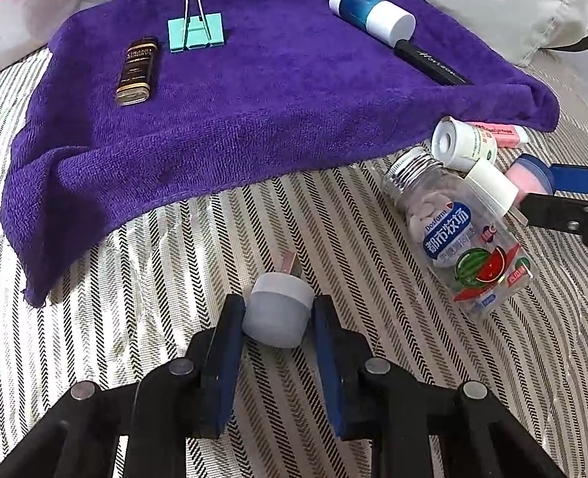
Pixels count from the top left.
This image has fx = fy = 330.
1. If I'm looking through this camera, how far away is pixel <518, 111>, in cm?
19.1 centimeters
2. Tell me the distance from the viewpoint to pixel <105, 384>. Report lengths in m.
0.106 meters
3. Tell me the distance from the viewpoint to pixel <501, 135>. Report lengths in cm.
18.6 centimeters
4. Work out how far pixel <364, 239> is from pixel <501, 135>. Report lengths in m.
0.138 meters
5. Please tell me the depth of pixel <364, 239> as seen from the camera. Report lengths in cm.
15.0 centimeters
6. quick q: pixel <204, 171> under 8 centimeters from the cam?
no
